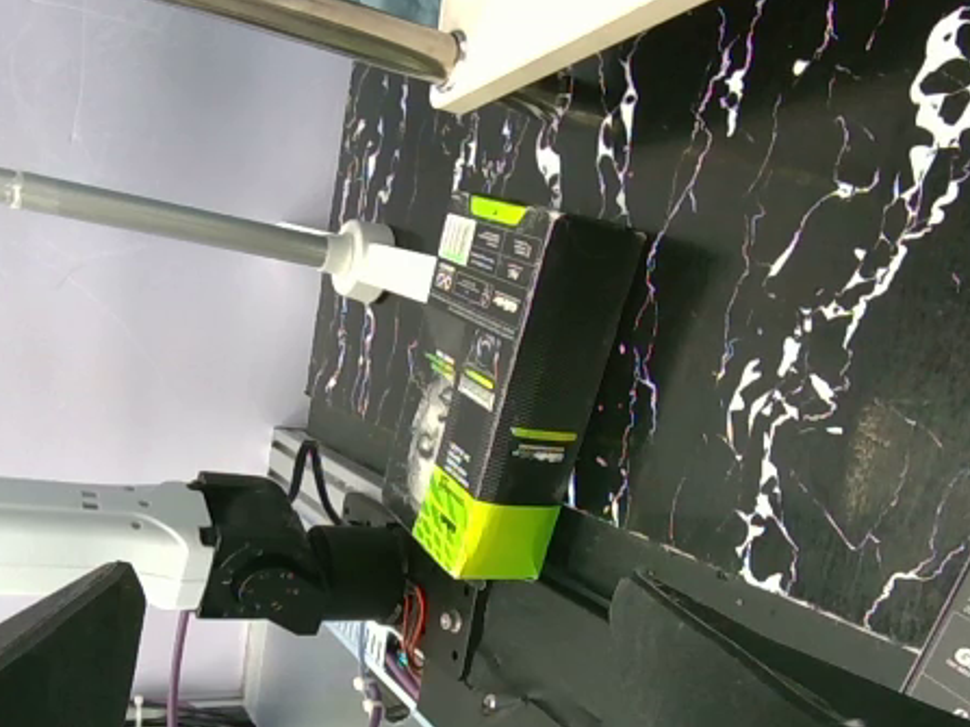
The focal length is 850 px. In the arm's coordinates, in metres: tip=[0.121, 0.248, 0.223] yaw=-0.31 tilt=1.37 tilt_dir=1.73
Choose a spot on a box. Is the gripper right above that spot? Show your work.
Box: pixel (530, 285)
Spot straight below the gripper: (936, 606)
Gap right in the picture ≈ -0.158 m
Gap up in the picture ≈ 0.150 m
Picture right, in the arm's axes = (cos(yaw), sin(yaw)) = (cos(-0.31), sin(-0.31)) = (0.952, -0.305)
Picture up, in the arm's axes = (-sin(yaw), cos(yaw)) = (0.305, 0.952)
Move = gap right * picture right + gap up * picture up = -0.158 * (0.952, -0.305) + 0.150 * (0.305, 0.952) = (-0.105, 0.191) m
New position = tip + move = (0.121, 0.248) + (-0.105, 0.191) = (0.016, 0.439) m
Length of the move = sqrt((-0.105)^2 + 0.191^2) = 0.218 m
Lined up (within 0.02 m)? 0.218 >= 0.02, so no
